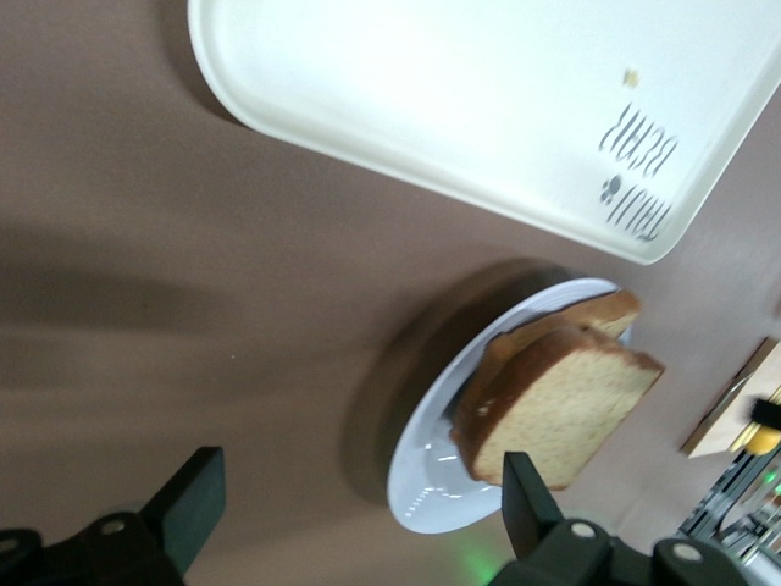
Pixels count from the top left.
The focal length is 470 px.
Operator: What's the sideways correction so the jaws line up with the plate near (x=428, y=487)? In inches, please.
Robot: The lateral move that lines the hand up with the plate near (x=428, y=487) is 1.4 inches to the right.
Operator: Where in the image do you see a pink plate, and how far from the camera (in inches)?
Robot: I can't find the pink plate in this picture.
